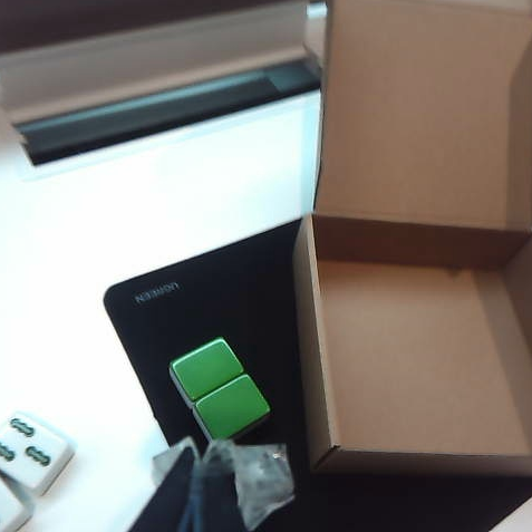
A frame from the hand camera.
I need the approach-axis distance from the fingertips to the open paper box @ 417,344. (Unit: m) No need to be exact.
=> 0.27 m
Need to know: does aligning with the open paper box @ 417,344 require a leftward move of the jaws?
=> No
